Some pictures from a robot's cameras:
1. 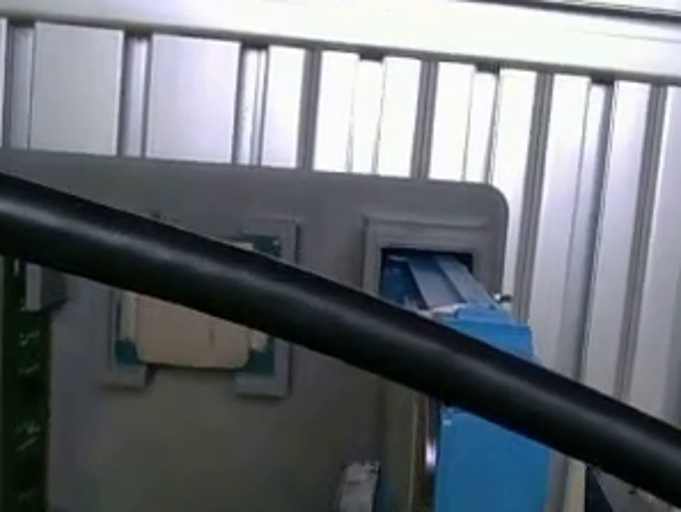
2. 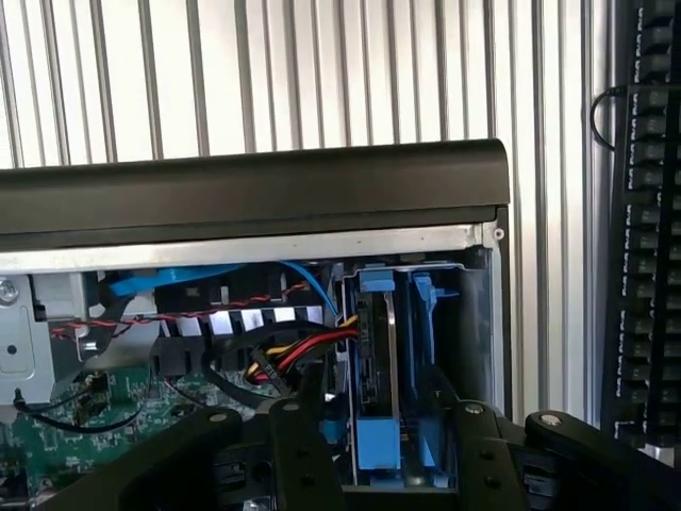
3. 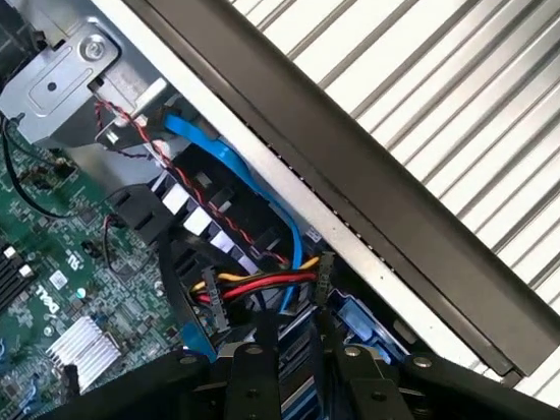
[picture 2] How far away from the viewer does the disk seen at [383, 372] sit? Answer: 21.3 centimetres.
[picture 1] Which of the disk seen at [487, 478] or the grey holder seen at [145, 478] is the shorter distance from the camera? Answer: The disk.
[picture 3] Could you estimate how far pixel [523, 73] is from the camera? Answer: 35.3 centimetres.
